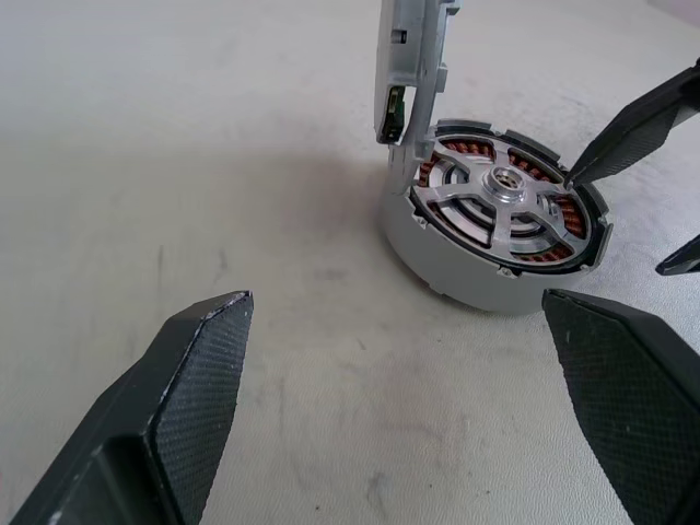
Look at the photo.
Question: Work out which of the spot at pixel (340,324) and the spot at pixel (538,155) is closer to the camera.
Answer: The spot at pixel (340,324)

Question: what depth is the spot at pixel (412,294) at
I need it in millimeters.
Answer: 137 millimetres

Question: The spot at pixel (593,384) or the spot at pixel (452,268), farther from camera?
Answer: The spot at pixel (452,268)

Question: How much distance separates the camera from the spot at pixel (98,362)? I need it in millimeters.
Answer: 99 millimetres

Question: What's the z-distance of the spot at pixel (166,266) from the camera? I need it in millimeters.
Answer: 122 millimetres

